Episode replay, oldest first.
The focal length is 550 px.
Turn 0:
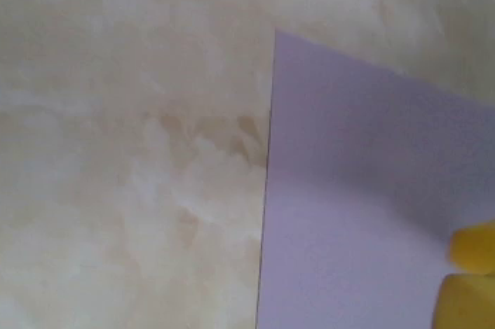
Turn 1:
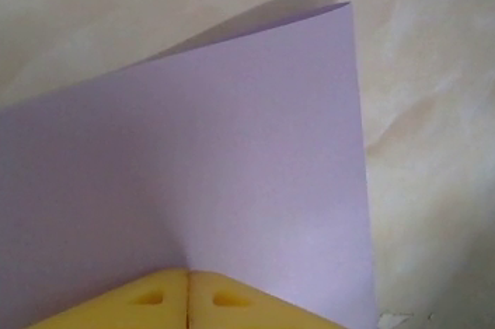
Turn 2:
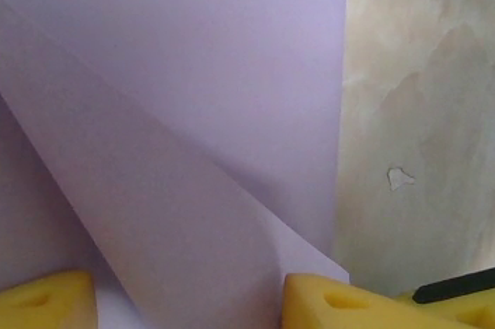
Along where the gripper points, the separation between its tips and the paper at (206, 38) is 1.2 in.
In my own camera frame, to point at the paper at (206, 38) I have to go up.
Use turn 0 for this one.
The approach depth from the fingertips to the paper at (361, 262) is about 4.9 in.
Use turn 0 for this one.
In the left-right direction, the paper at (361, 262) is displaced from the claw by 3.1 in to the right.
